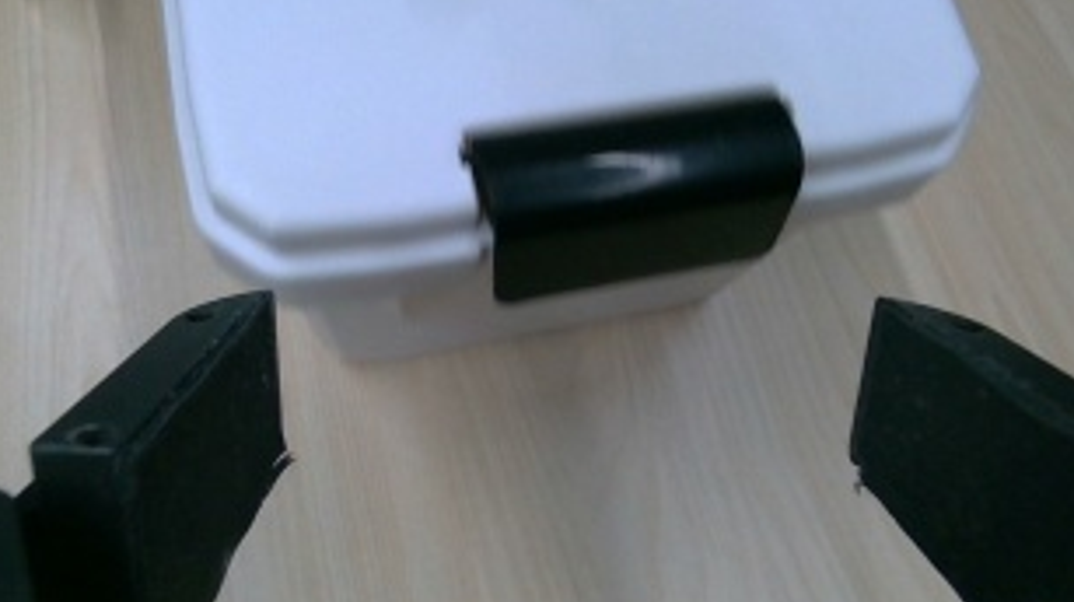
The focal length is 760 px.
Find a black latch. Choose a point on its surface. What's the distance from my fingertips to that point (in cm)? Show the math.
Where the fingertips would meet: at (551, 334), depth ≈ 11.2 cm
Black latch: at (638, 197), depth ≈ 15.5 cm
Ahead = object depth − fingertip depth = 15.5 − 11.2 = 4.3 cm
Right of the fingertips ≈ 2.1 cm
Down from the fingertips ≈ -2.5 cm
Total distance = √(ahead² + right² + down²) = √(4.3² + 2.1² + (-2.5)²) = 5.4 cm
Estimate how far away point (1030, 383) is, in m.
0.073
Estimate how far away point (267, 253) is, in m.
0.152
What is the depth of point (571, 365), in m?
0.290
